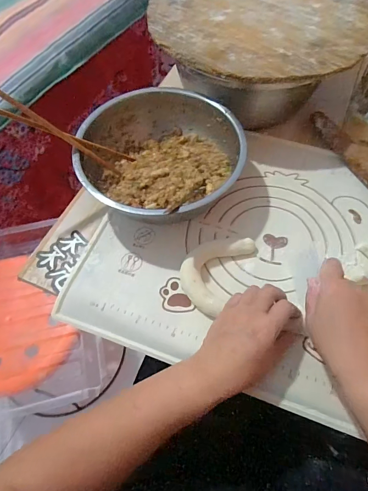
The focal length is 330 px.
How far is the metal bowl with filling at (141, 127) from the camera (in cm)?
48.0
